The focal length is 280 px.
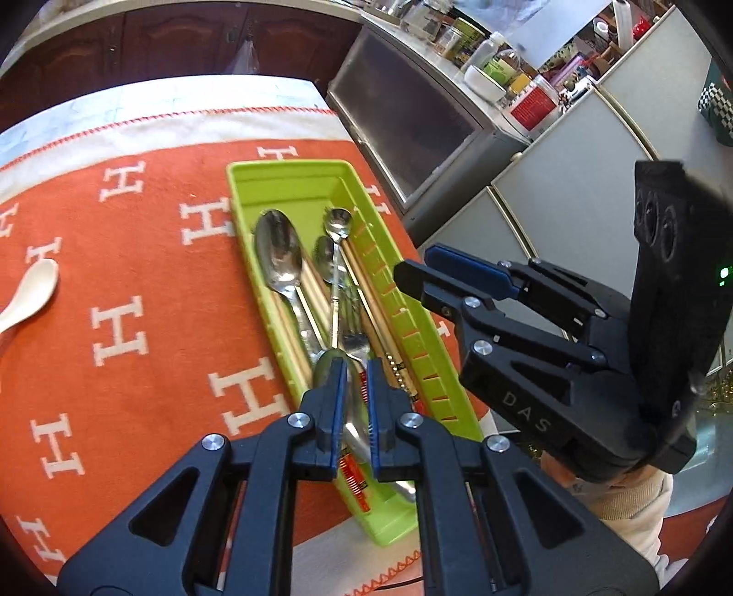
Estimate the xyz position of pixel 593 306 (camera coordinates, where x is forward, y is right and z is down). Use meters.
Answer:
(0.107, 0.121, 0.010)

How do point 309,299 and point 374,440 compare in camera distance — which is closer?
point 374,440

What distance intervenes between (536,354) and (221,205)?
25.2 cm

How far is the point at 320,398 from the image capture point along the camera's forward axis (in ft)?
0.285

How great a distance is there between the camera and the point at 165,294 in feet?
0.567

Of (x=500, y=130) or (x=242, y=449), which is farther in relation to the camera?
(x=500, y=130)

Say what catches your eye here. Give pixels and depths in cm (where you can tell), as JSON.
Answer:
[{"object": "lime green utensil tray", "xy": [293, 183], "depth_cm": 24.1}, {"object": "white ceramic spoon", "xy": [32, 284]}]

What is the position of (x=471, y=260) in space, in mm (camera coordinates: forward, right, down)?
(147, 62, -15)

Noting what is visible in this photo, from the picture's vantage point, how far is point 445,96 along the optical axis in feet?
1.686

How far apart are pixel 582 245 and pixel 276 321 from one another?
1.698ft

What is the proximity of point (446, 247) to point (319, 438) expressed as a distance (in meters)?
0.127

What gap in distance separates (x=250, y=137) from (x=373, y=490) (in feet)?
1.205

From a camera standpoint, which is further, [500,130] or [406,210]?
[406,210]

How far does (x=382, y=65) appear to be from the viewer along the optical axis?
0.622 meters

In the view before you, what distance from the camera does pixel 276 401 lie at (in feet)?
0.592

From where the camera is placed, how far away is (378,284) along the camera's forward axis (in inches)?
9.77

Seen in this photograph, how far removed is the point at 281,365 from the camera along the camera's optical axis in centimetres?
18.7

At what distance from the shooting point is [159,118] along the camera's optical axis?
226mm
